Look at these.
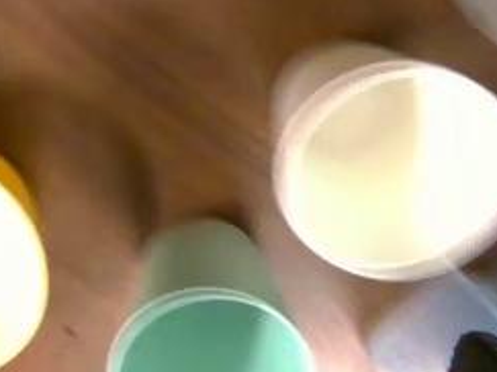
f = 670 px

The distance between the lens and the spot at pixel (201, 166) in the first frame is 12.4 inches.
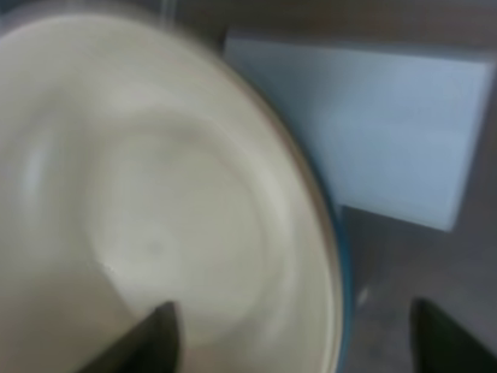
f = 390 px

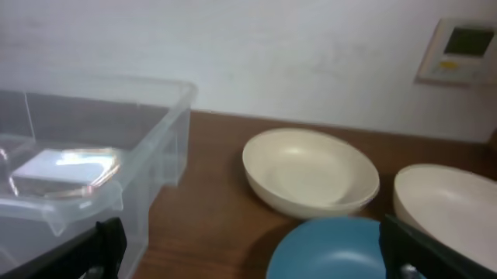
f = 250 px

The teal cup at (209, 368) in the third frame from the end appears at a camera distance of 12.2 inches.
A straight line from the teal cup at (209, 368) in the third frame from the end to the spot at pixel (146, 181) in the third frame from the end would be 3.6 inches long.
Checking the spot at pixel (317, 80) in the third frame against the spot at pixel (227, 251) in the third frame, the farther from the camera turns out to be the spot at pixel (317, 80) in the third frame.
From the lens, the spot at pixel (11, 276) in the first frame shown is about 12.9 inches away.
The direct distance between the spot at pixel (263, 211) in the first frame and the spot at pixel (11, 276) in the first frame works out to 5.1 inches.
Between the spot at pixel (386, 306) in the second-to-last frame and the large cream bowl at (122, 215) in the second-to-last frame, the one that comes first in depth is the spot at pixel (386, 306) in the second-to-last frame.
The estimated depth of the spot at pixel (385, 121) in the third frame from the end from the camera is 11.8 inches.
